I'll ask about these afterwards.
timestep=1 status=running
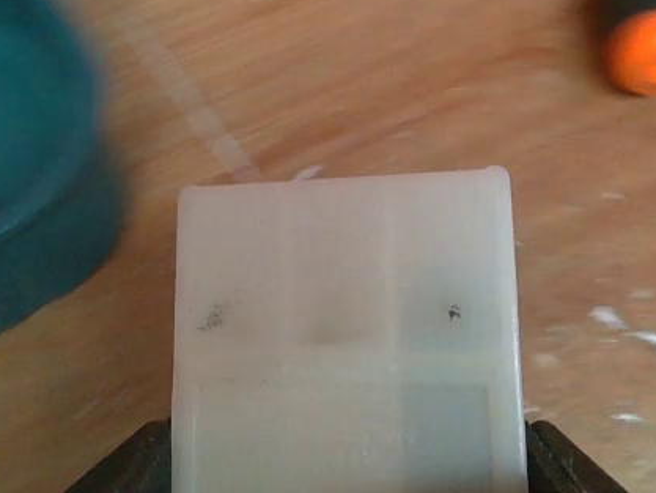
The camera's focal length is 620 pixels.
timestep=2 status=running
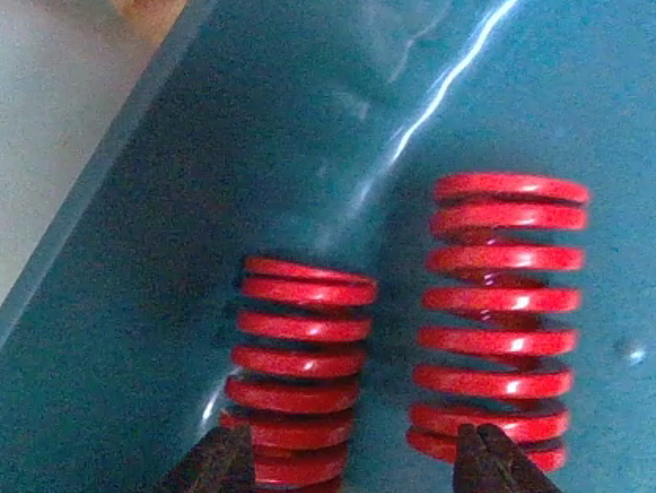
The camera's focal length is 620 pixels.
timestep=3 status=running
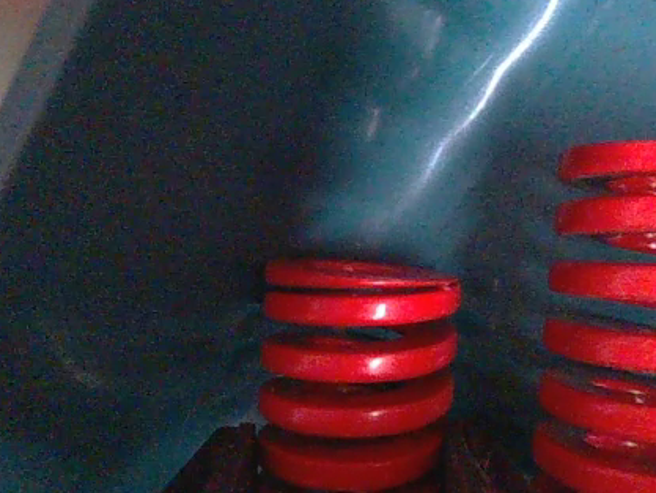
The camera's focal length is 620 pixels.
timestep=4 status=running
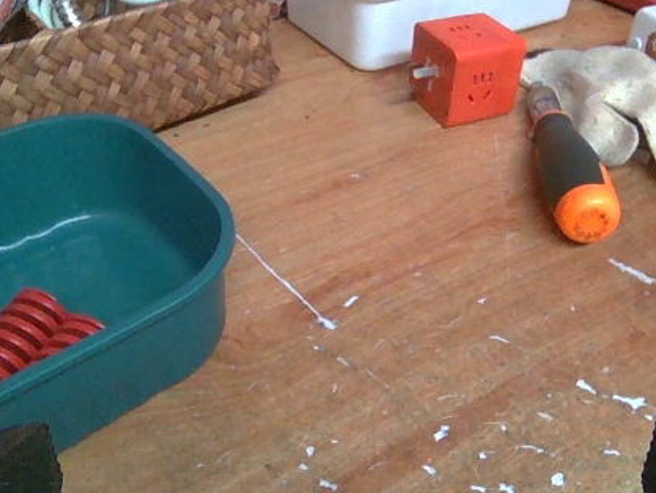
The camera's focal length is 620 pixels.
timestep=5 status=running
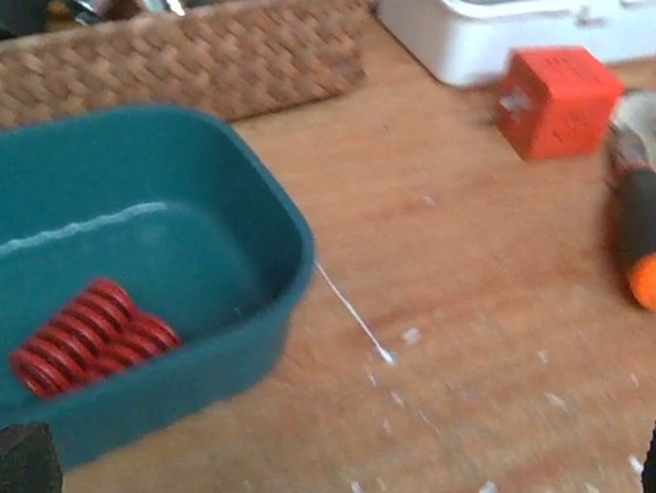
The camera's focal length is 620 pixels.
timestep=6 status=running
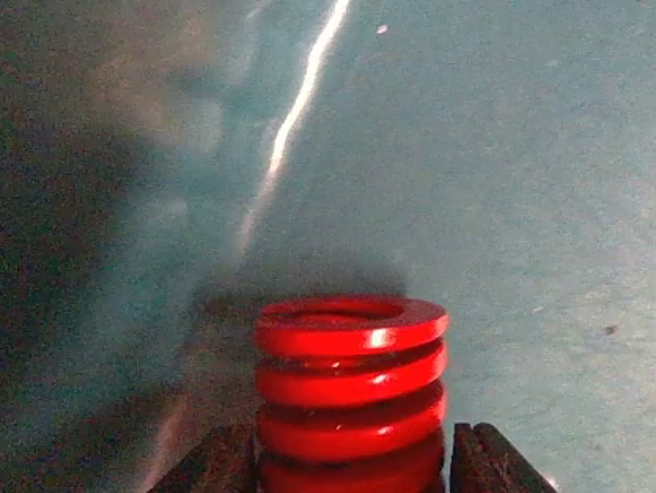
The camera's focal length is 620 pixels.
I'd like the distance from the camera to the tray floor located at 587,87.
Roughly 9.8 centimeters from the viewpoint.
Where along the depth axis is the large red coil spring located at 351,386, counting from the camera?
8.2 centimeters, roughly.
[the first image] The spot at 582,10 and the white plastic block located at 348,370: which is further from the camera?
The spot at 582,10 is farther.
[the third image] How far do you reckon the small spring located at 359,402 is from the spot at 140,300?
About 3.1 centimeters.
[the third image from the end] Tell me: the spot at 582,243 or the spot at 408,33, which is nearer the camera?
Closer: the spot at 582,243
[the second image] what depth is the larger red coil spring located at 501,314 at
Roughly 10.7 centimeters.
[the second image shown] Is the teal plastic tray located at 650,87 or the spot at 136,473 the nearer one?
The teal plastic tray located at 650,87 sits closer.
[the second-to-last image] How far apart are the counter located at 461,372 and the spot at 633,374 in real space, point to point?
Around 9.1 centimeters, point to point.
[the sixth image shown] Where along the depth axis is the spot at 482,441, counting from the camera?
I'd estimate 8.2 centimeters.
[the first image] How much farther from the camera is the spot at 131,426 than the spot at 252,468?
Depth difference is 11.4 centimeters.
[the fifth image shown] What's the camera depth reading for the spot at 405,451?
27.1 centimeters or so.
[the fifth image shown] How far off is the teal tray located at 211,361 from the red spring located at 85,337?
It's about 6.6 centimeters.
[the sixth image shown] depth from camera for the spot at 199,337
Roughly 11.4 centimeters from the viewpoint.
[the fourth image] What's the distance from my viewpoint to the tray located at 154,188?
32.5 centimeters, roughly.
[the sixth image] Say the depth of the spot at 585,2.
I'd estimate 9.7 centimeters.
